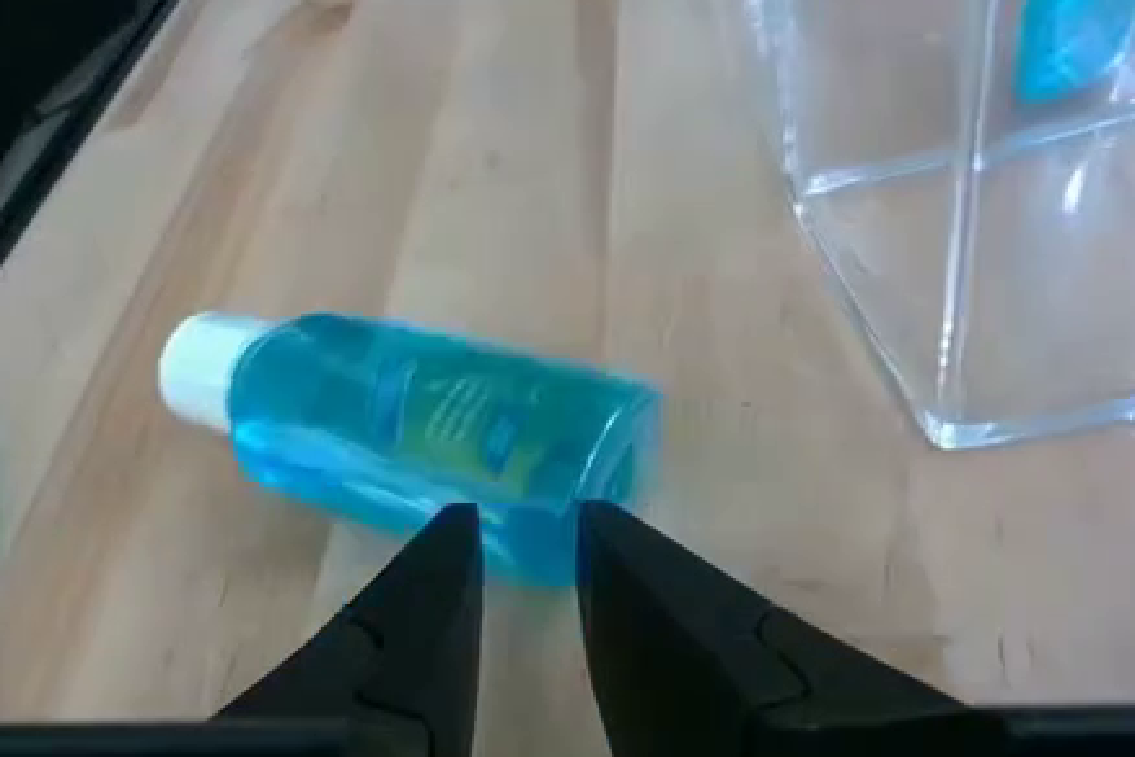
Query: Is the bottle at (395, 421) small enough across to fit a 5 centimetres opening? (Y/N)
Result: Y
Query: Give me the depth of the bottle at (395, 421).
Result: It's about 4.8 inches away.
